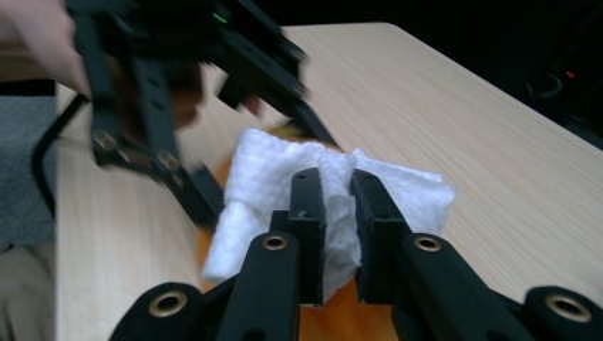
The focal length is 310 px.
Depth comparison between pixel (423,168) and pixel (342,236): which is farther? pixel (423,168)
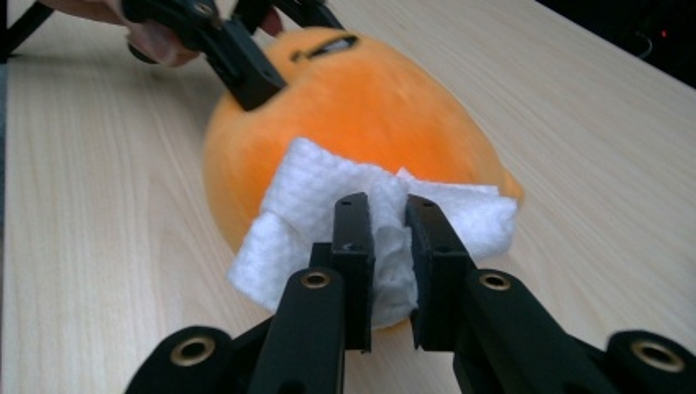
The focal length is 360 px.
Depth comparison between pixel (68,142) and pixel (284,304): which is farther? pixel (68,142)
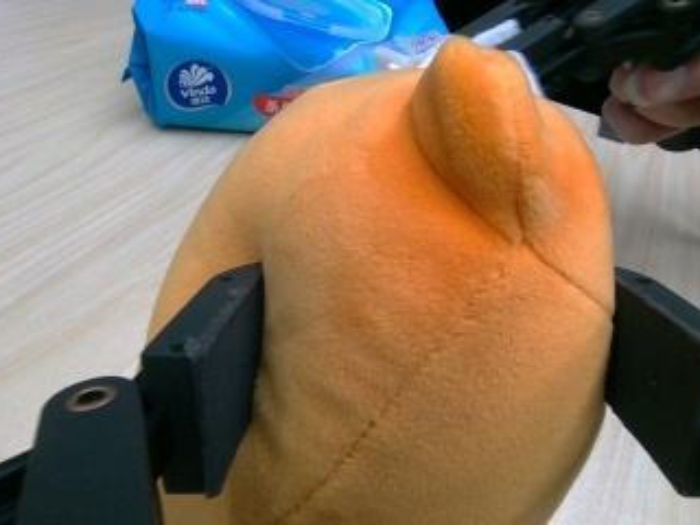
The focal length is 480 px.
Depth comparison between pixel (324,410) and pixel (154,29): which is farther? pixel (154,29)
